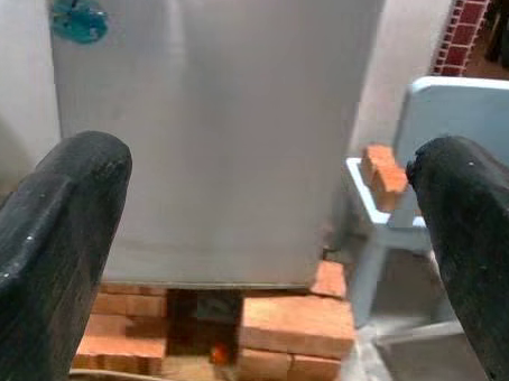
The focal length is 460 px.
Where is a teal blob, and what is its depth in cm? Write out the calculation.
Pixel: (80, 22)
Endpoints: (51, 19), (107, 19)
Span in pixels = 107 - 51 = 56 px
Physical span ~ 7.4 cm
Depth = focal length * physical span / span in pixels = 460 * 7.4 / 56 = 60.8 cm
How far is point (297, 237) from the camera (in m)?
0.809
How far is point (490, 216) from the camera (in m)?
0.073
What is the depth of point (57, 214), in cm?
6.7
